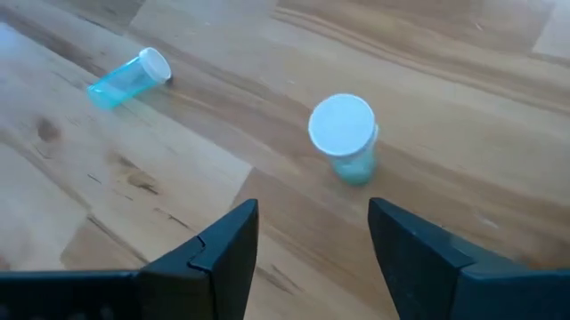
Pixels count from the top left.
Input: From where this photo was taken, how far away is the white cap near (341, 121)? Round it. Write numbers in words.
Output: eleven centimetres
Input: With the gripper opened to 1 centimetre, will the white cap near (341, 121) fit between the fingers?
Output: no
